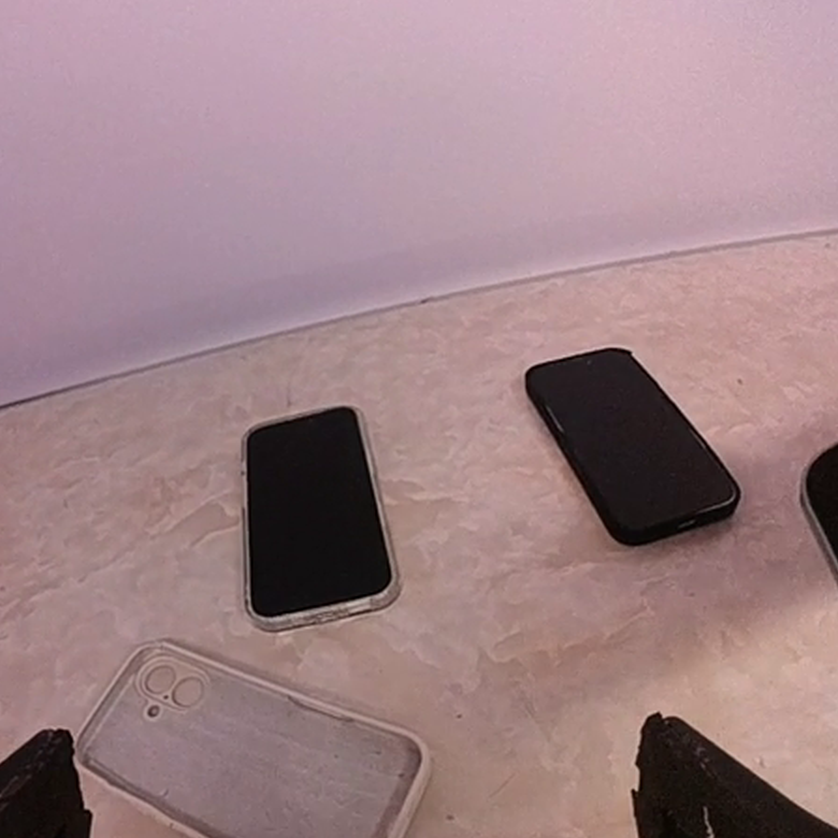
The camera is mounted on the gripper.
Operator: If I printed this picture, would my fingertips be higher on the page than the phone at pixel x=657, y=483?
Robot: No.
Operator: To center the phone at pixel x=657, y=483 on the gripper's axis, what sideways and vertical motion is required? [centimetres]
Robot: Shift 15.7 cm to the right and 6.9 cm down.
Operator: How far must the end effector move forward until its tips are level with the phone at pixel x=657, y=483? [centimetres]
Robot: Estimated 20.9 cm.
